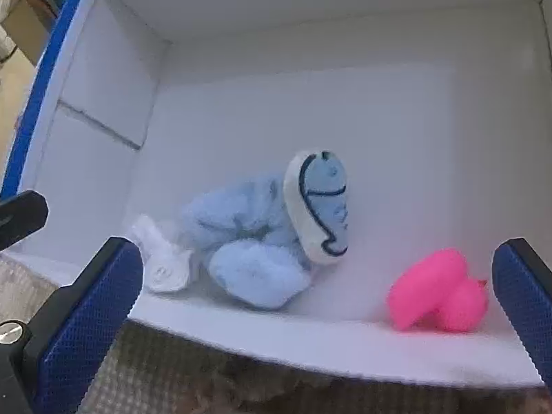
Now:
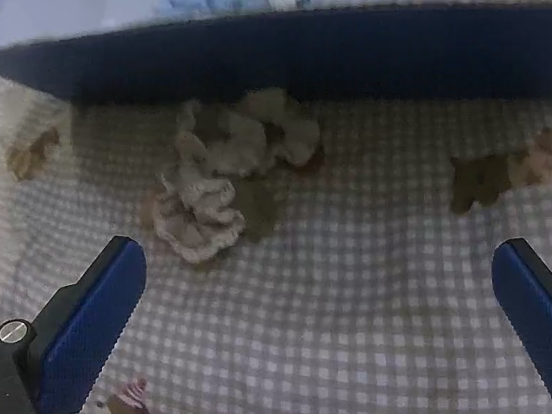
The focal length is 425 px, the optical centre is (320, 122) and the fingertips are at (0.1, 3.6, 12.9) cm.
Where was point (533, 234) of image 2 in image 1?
out of view
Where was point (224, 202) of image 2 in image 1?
out of view
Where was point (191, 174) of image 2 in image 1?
[224, 405]
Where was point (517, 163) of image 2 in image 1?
[514, 409]
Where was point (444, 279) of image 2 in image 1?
out of view
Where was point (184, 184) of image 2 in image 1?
out of view
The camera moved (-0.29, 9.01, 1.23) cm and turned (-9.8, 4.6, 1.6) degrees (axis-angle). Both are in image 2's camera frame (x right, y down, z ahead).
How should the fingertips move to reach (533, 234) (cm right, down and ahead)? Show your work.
In image 1: out of view, so can't triangulate
Estimated depth ~ 14.5 cm
Right of the camera ~ 8.2 cm
Down from the camera ~ 4.3 cm
From the fingertips = (right, down, depth) - fingertips = (8.2, 4.3, 14.5) - (0.1, 3.6, 12.9) = (8.1, 0.7, 1.6) cm
If I closed now, would that point be between the fingertips? no
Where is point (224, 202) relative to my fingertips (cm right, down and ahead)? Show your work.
In image 1: out of view, so can't triangulate
Estimated depth ~ 17.4 cm
Right of the camera ~ -4.1 cm
Down from the camera ~ 3.4 cm
From the fingertips = (right, down, depth) - fingertips = (-4.1, 3.4, 17.4) - (0.1, 3.6, 12.9) = (-4.2, -0.2, 4.5) cm
If I closed now, would that point be between the fingertips? no
